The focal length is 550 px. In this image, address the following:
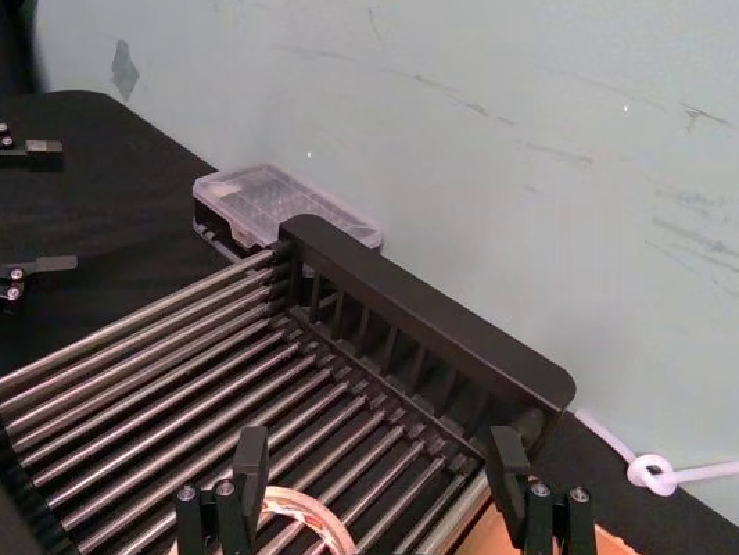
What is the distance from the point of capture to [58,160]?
1.087ft

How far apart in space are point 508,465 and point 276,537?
0.168m

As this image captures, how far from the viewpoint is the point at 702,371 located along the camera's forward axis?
1.045ft

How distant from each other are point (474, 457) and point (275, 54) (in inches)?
14.60

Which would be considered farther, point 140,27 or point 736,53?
point 140,27

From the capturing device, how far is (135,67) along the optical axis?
673 millimetres

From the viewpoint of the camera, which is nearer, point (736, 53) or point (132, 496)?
point (736, 53)

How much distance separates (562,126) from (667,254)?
0.095m

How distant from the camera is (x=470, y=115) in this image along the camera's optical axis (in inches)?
14.36

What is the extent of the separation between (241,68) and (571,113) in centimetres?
33.3

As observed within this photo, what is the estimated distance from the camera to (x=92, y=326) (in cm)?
39.5

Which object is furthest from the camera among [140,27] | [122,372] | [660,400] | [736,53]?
[140,27]

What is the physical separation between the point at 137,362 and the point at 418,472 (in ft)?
0.598

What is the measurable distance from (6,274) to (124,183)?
321 millimetres

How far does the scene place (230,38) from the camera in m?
0.519

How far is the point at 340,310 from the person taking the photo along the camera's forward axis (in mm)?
369

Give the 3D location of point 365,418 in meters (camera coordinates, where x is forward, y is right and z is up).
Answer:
(0.358, -0.003, -0.092)

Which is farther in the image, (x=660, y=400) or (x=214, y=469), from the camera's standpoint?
(x=660, y=400)

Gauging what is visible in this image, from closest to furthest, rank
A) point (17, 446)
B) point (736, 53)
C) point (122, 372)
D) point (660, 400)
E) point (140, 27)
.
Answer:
point (736, 53)
point (17, 446)
point (122, 372)
point (660, 400)
point (140, 27)

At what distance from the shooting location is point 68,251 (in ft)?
1.504

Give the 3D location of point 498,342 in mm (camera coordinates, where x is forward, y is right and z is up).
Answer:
(309, 72, -36)

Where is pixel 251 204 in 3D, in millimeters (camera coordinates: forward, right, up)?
(469, -102, 63)

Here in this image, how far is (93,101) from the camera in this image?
2.335 ft
